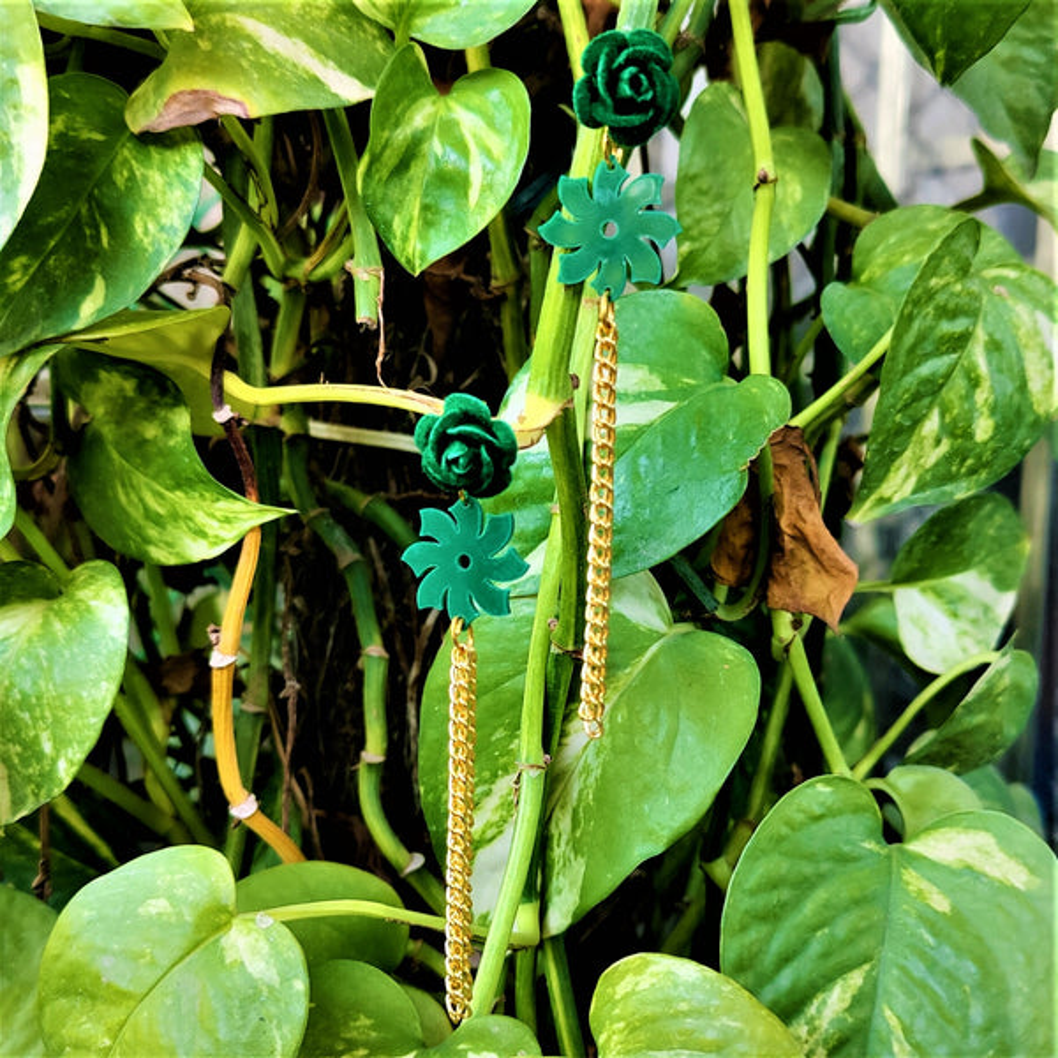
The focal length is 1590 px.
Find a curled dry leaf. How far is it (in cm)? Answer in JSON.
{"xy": [804, 538], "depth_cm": 32.0}
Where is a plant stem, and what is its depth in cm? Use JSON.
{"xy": [357, 223], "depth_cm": 31.7}
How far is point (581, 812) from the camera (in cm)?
31.2
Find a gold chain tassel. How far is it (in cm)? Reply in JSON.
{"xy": [600, 521], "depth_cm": 28.9}
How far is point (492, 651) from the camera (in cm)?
31.8
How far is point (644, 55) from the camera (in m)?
0.264
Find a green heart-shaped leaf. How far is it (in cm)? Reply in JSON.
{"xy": [635, 394], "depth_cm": 31.6}
